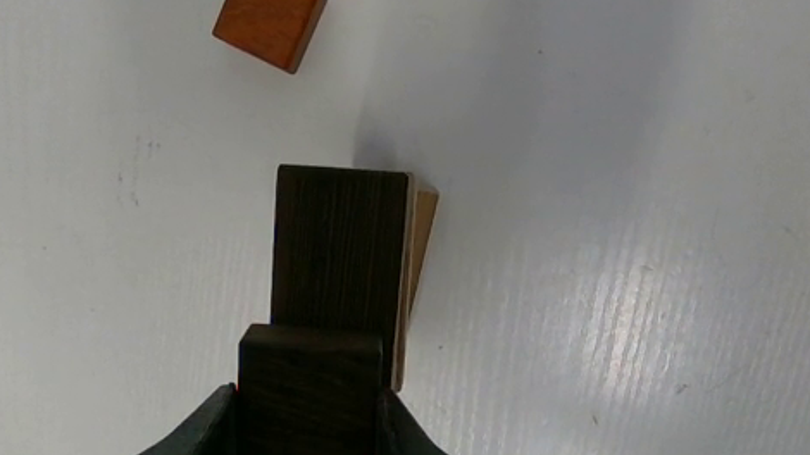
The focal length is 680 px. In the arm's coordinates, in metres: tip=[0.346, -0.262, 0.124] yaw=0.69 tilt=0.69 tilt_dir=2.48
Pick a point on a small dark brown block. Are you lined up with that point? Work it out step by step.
Small dark brown block: at (307, 383)
Spot straight below the gripper: (306, 399)
Gap right in the image ~ 0.002 m
Gap up in the image ~ 0.006 m
Image right, in the arm's axes = (cos(yaw), sin(yaw)) = (cos(0.69), sin(0.69)) = (0.771, 0.637)
Image up, in the arm's axes = (-sin(yaw), cos(yaw)) = (-0.637, 0.771)
Move = gap right * image right + gap up * image up = 0.002 * (0.771, 0.637) + 0.006 * (-0.637, 0.771) = (-0.002, 0.006) m
Goal = tip + move = (0.346, -0.262) + (-0.002, 0.006) = (0.344, -0.256) m
Distance to move = sqrt((-0.002)**2 + 0.006**2) = 0.006 m
Lined up (within 0.02 m)? 0.006 < 0.02, so yes
